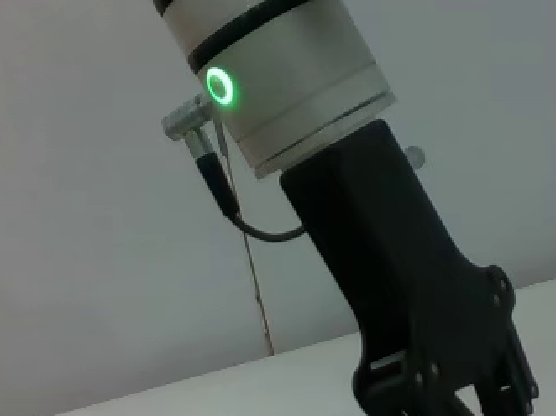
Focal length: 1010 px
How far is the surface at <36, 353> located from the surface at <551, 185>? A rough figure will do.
423 millimeters.

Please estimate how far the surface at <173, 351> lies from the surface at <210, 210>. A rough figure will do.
116 millimeters.

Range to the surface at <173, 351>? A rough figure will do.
797 millimeters.

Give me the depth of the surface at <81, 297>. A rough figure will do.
780 millimeters.

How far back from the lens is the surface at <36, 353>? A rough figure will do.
785 millimeters.

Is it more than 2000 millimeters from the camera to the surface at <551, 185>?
No.

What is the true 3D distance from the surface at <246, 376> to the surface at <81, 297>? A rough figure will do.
140 millimeters.

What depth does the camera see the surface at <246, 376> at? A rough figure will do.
752 millimeters.

